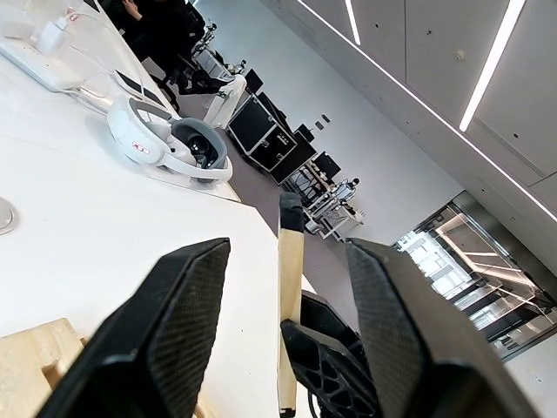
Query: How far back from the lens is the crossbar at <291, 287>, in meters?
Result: Close to 0.133 meters.
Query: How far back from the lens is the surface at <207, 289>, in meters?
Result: Close to 0.078 meters.
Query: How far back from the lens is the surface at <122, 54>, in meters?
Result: Close to 0.887 meters.
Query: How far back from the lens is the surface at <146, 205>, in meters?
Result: Close to 0.437 meters.
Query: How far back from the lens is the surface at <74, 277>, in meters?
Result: Close to 0.269 meters.
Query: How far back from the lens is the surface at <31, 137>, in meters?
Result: Close to 0.352 meters.
